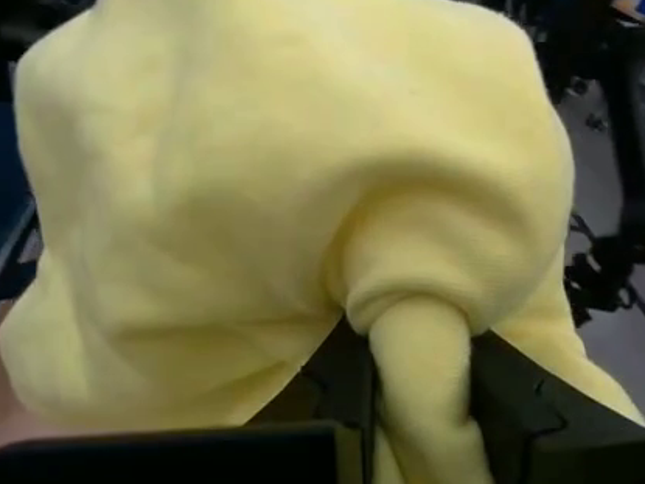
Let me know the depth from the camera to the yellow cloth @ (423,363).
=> 8 centimeters
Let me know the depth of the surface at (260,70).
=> 9 centimeters
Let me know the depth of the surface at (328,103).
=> 8 centimeters
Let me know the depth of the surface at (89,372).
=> 11 centimeters
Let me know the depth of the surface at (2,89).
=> 82 centimeters
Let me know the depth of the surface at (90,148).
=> 10 centimeters
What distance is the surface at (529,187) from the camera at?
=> 8 centimeters
